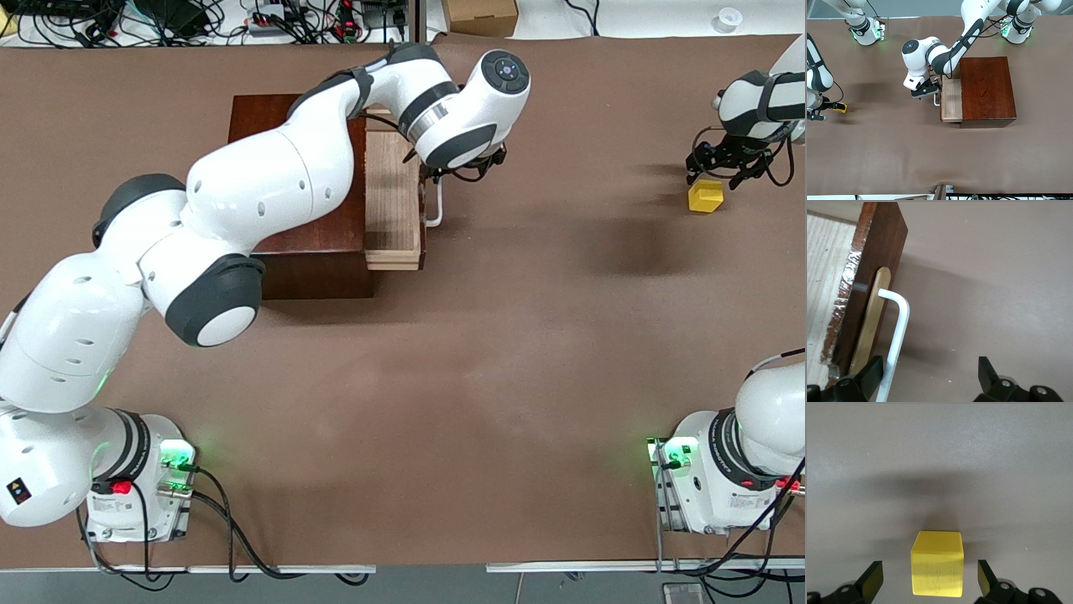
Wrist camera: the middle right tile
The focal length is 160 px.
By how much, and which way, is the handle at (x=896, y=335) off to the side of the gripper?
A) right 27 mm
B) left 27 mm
B

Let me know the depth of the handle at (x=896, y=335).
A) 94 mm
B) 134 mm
B

